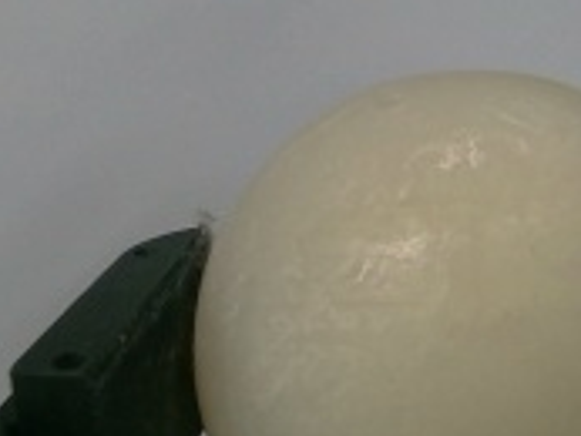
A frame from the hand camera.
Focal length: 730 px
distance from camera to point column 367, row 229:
7.4 centimetres
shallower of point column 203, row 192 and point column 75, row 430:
Point column 75, row 430
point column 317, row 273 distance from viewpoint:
7.5 centimetres
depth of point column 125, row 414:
7.3 centimetres
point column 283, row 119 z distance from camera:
18.2 centimetres
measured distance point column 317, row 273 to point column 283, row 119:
11.1 centimetres
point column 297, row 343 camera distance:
7.5 centimetres
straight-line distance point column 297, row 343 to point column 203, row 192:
10.5 centimetres
